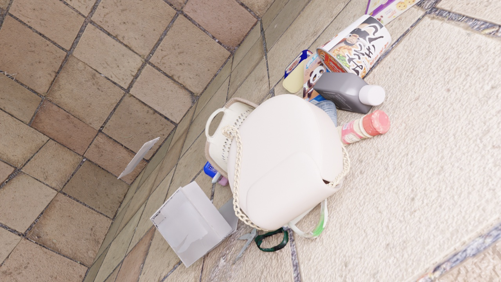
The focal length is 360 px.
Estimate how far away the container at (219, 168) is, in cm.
117.2
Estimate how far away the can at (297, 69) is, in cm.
110.8
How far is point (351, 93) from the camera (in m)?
0.691
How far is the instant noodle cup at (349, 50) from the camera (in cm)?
78.9
